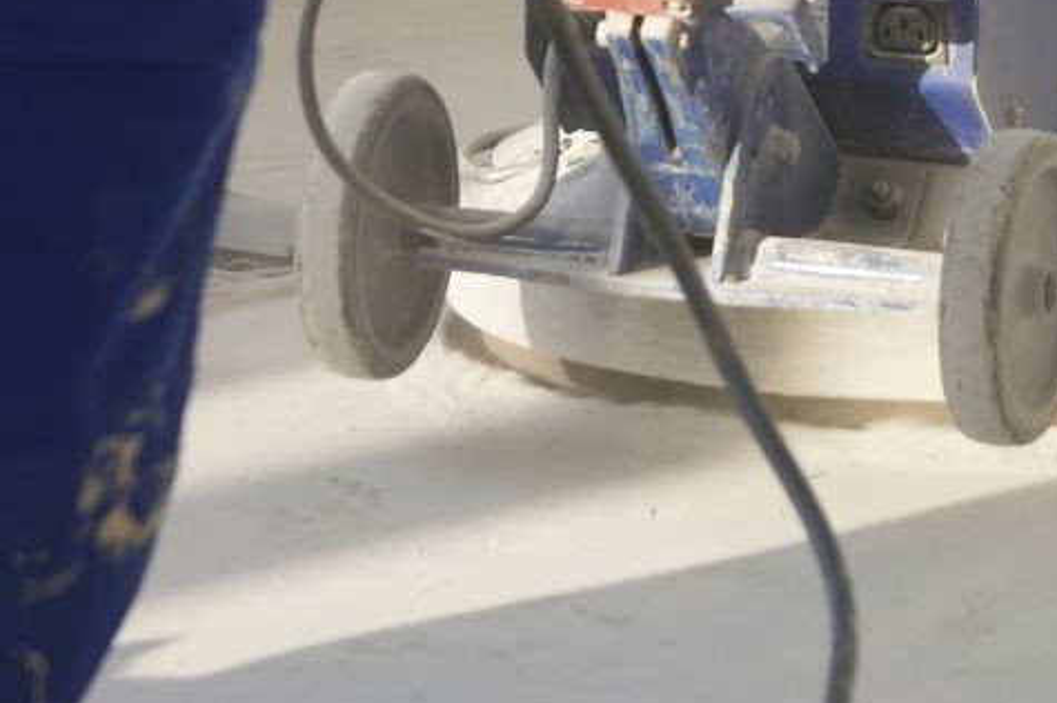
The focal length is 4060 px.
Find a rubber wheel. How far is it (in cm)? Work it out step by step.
Pixel: (1013, 288)
Opposite edges: (998, 443), (1029, 132)
Span in pixels = √((1029 - 998)² + (443 - 132)²) = 313 px
Actual span ≈ 13.1 cm
Distance = focal length · actual span / span in pixels = 4060 · 13.1 / 313 = 169.9 cm
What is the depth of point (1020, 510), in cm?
180.9
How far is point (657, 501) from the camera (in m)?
1.811
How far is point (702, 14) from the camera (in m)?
1.744
